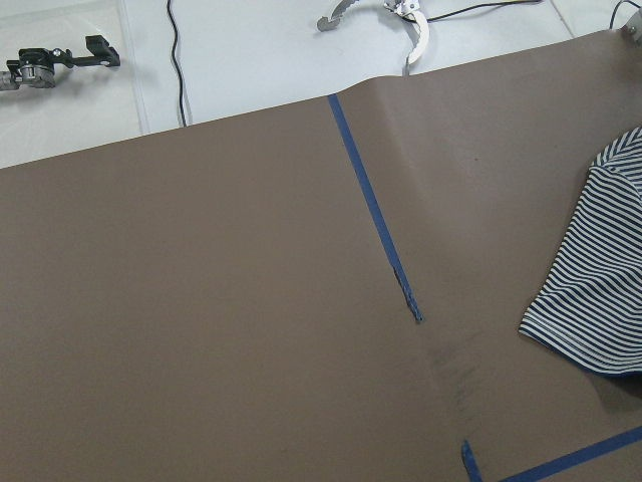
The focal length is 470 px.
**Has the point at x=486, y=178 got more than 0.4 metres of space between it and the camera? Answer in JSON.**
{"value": true}

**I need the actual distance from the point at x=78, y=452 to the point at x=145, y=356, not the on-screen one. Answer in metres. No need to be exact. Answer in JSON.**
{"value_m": 0.09}

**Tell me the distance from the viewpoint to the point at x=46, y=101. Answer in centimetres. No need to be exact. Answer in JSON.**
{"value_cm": 59}

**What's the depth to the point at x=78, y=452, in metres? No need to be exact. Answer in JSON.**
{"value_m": 0.37}

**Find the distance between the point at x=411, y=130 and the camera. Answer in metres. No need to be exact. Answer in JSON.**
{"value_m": 0.49}

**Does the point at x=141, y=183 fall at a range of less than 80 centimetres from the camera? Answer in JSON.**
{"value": true}

